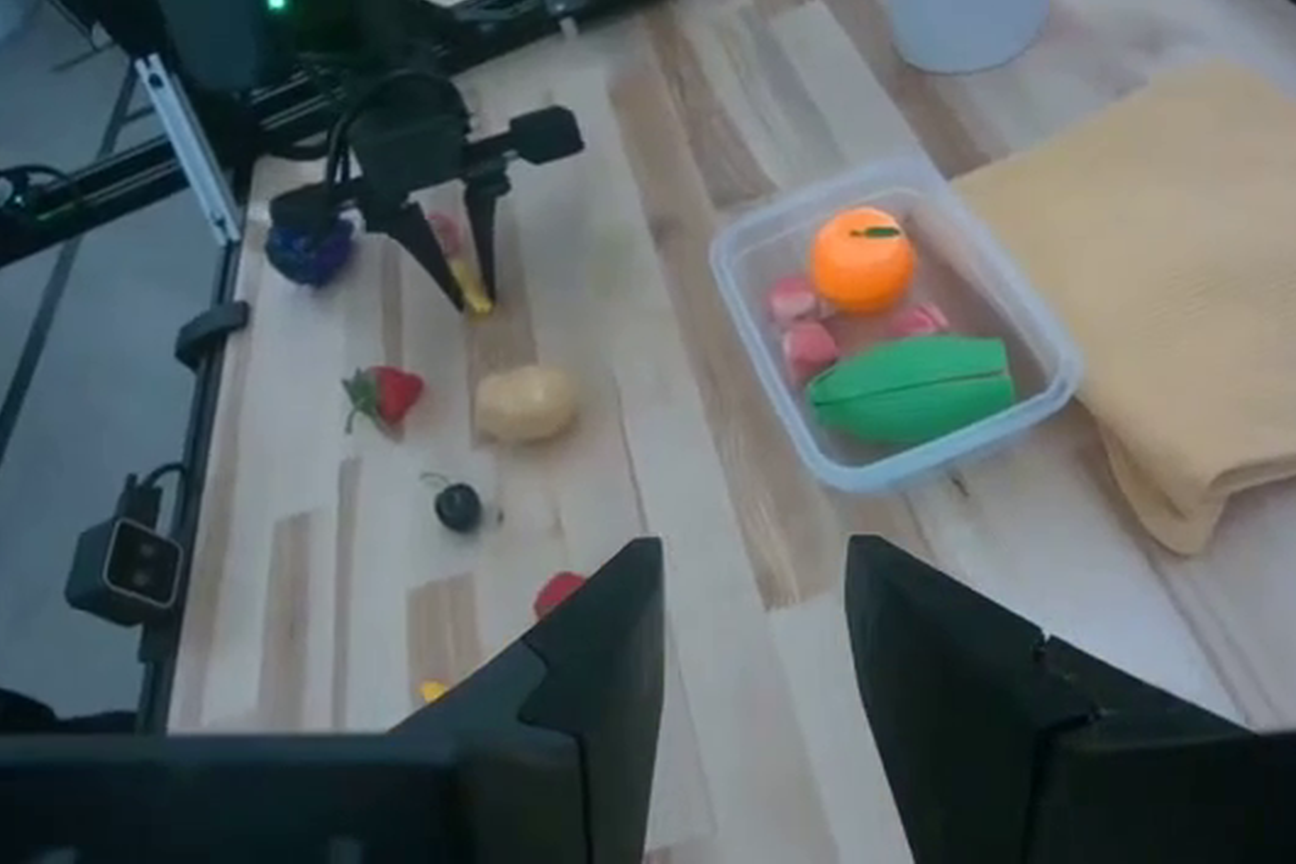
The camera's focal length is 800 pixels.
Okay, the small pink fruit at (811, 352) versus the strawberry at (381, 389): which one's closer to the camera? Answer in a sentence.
Comparing how far the small pink fruit at (811, 352) and the strawberry at (381, 389) are from the camera, the nearer is the small pink fruit.
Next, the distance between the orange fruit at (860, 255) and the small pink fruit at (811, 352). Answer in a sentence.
A straight line from the orange fruit at (860, 255) to the small pink fruit at (811, 352) would be 5.3 cm long.
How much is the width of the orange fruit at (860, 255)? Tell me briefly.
Measured across, the orange fruit at (860, 255) comes to 5.0 cm.
